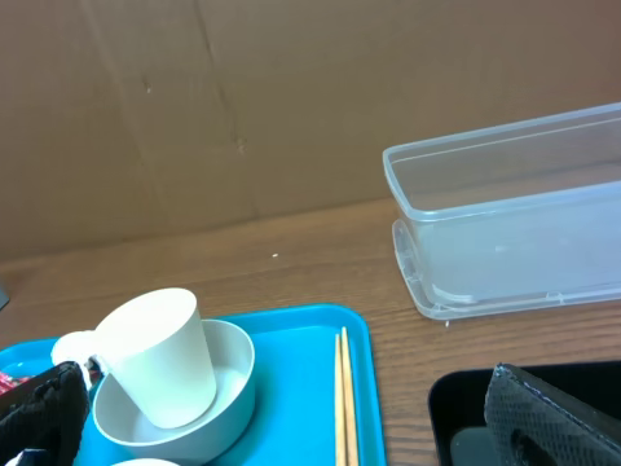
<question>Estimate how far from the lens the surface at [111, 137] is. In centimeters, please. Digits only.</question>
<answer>60.2</answer>
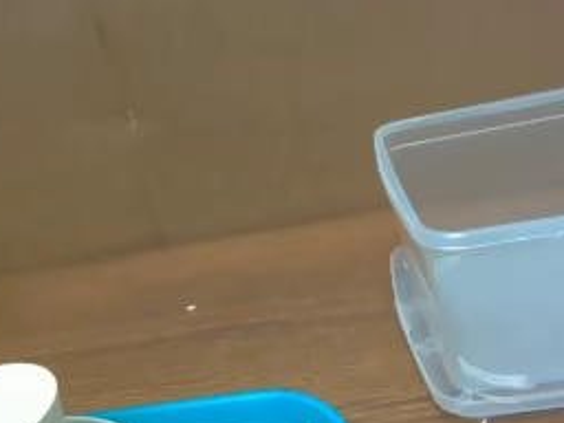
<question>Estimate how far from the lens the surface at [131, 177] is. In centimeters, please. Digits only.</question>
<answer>62.4</answer>
